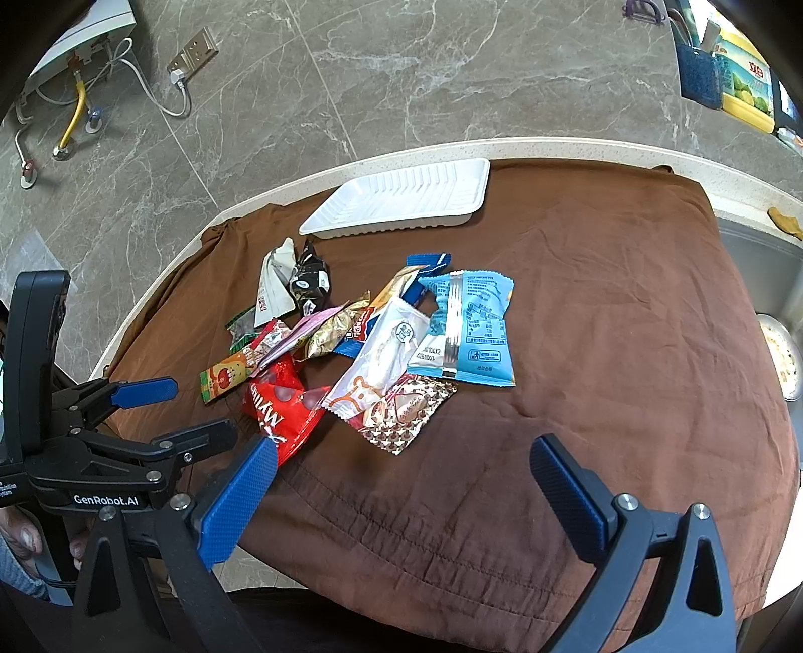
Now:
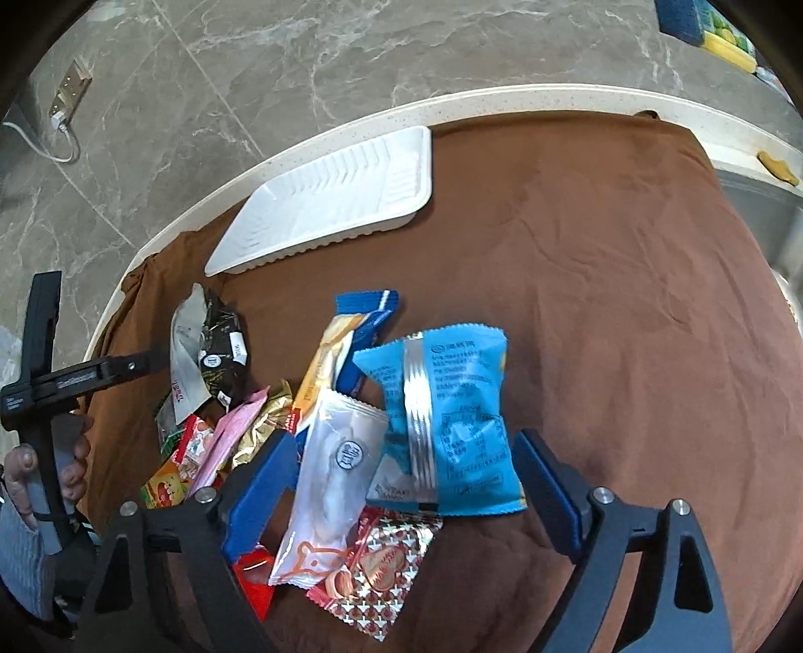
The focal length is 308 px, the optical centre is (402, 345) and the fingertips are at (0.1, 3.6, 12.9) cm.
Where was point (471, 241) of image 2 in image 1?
[503, 239]
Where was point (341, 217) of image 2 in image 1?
[415, 213]
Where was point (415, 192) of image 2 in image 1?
[472, 203]
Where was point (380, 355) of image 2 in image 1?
[436, 278]
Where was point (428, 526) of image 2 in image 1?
[446, 388]
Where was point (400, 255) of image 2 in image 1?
[453, 242]
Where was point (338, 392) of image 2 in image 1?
[403, 300]
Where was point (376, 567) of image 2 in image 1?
[404, 406]
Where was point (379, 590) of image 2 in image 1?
[403, 422]
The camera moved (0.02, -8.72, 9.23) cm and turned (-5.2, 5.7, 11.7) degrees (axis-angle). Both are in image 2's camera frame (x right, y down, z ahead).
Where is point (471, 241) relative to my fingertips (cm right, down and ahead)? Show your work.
In image 1: (503, 239)
Lens distortion: too large to triangulate
Depth by eye: about 23.2 cm
Right of the camera: about 5.5 cm
Down from the camera: about -8.3 cm
Offset = (right, down, depth) - fingertips = (5.5, -8.3, 23.2) - (0.1, 3.6, 12.9) = (5.4, -11.9, 10.3) cm
Between the fingers? no
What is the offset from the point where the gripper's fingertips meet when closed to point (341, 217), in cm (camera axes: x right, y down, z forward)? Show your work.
In image 1: (415, 213)
Lens distortion: too large to triangulate
Depth by eye: about 31.2 cm
Right of the camera: about -6.7 cm
Down from the camera: about -14.0 cm
Offset = (right, down, depth) - fingertips = (-6.7, -14.0, 31.2) - (0.1, 3.6, 12.9) = (-6.8, -17.6, 18.3) cm
Between the fingers? no
